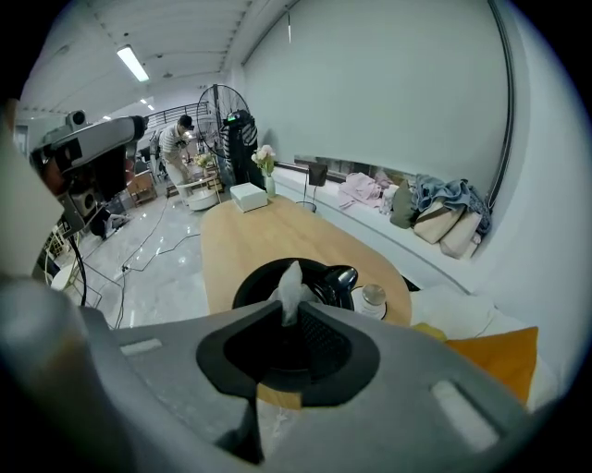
What's the camera depth reading for pixel (225, 152)? Report lengths in cm.
Answer:
163
which is deeper the tabletop near (250, 232) or pixel (338, 257)
Answer:
tabletop near (250, 232)
How much distance separates the camera from pixel (415, 234)? Report lengths in cm.
Answer:
56
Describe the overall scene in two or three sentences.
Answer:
A gripper reaches over a light wooden table in a bright white room, with a white box and a vase of flowers towards the table's far end. Clothes and bags are piled on a ledge beneath a large pale blind on the right. In the background on the left, a person leans over near a large fan, and cables run across the shiny floor.
Would pixel (215, 124) be farther from the viewpoint than pixel (388, 270)? Yes or no?
Answer:
yes
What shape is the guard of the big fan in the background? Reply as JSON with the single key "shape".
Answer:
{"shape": "round"}
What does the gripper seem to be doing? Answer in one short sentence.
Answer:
It seems to be holding a pale, tissue-like item over a dark round container on the table.
